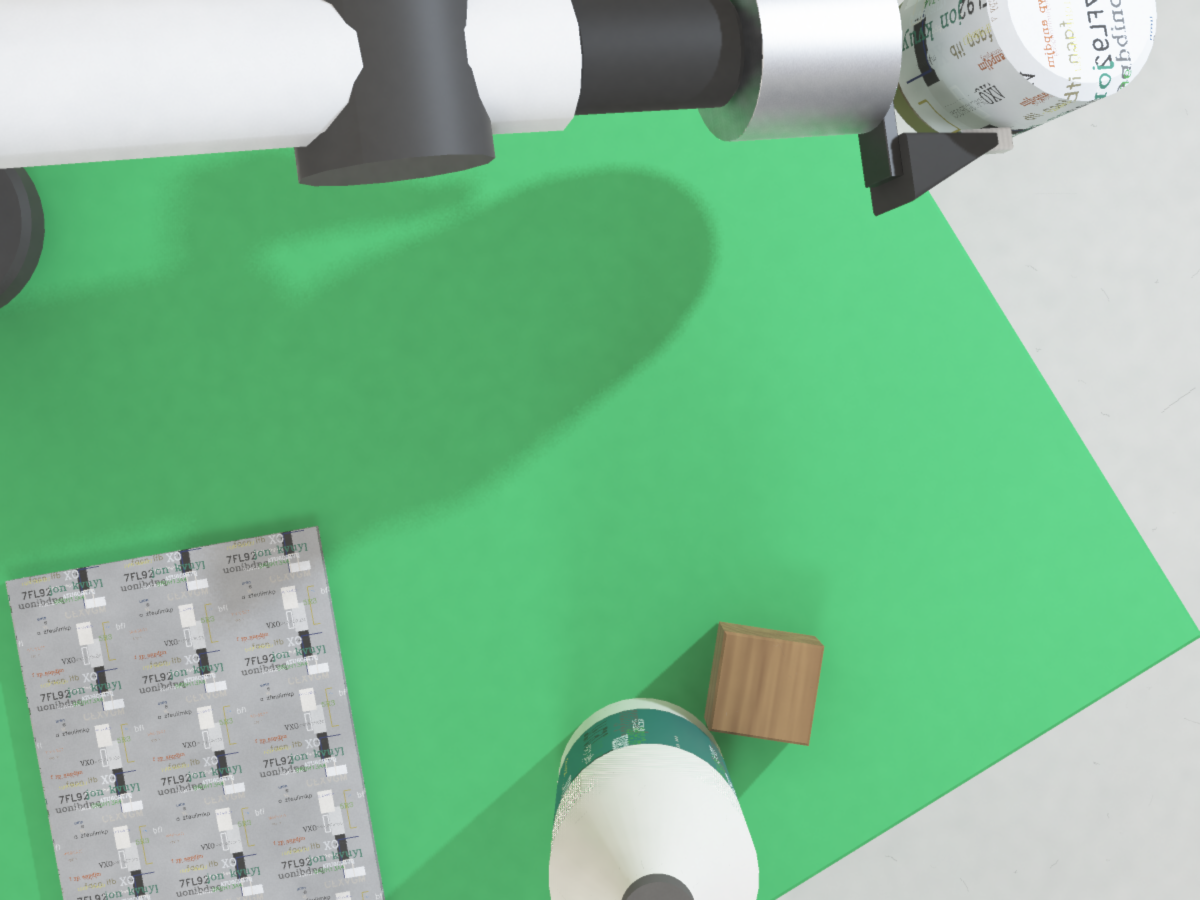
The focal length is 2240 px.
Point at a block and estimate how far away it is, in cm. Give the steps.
Pixel: (763, 683)
Edges: (755, 737), (772, 630)
Size in the image = sqrt((772 - 755)^2 + (737 - 630)^2) = 108 px
Real size: about 5.4 cm
Distance from the camera = focal length * real size / size in the image = 2240 * 5.4 / 108 = 112.0 cm
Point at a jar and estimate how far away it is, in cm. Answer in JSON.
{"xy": [1015, 59], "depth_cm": 89.3}
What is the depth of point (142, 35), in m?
0.773
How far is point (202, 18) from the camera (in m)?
0.789
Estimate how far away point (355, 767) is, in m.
1.158
